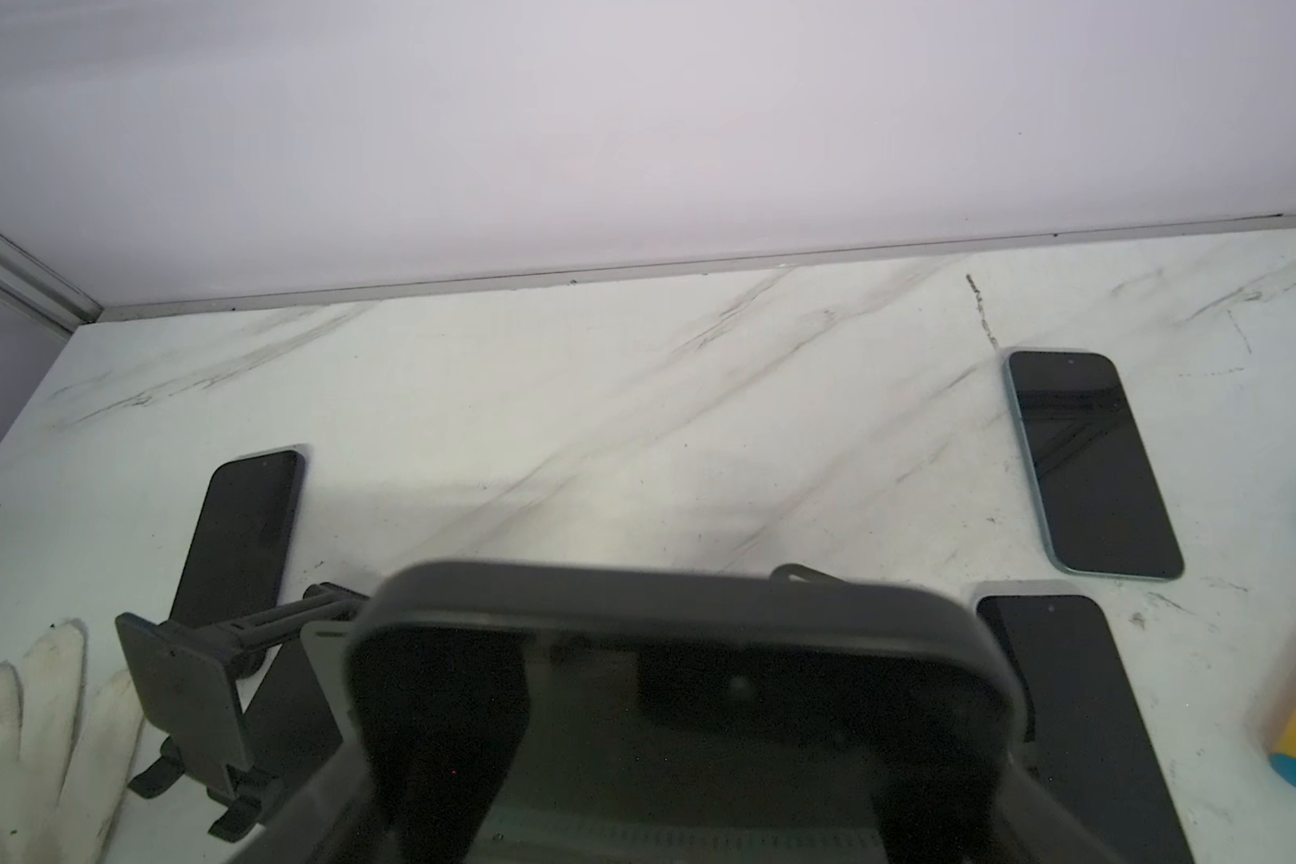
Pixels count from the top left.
Query: Tell me whether the black phone at <1105, 518> is left or right of the dark phone at <234, 565> in the image.
Result: right
Query: In this gripper camera view, is the black phone at <1105, 518> narrow enough to fit between fingers that open to 13 cm? (yes/no)
Result: Yes
